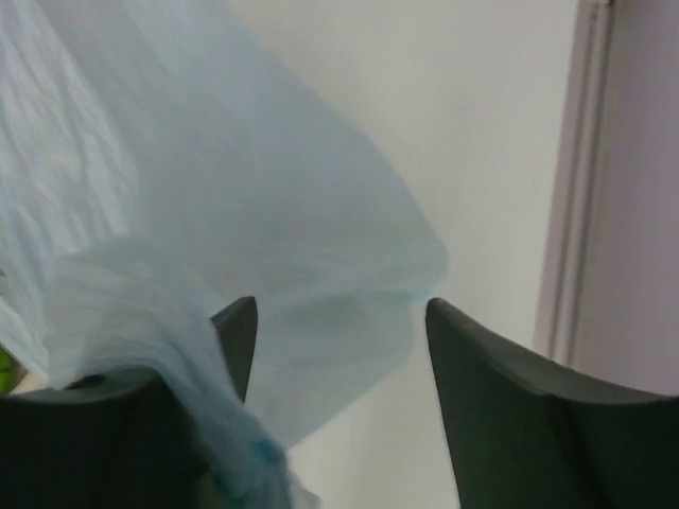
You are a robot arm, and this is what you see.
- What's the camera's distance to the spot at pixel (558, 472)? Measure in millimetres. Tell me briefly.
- Roughly 62 millimeters.
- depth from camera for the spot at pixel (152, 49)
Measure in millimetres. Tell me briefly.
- The depth is 420 millimeters.
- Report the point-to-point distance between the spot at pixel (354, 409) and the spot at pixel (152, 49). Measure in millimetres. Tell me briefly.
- About 413 millimeters, straight-line.
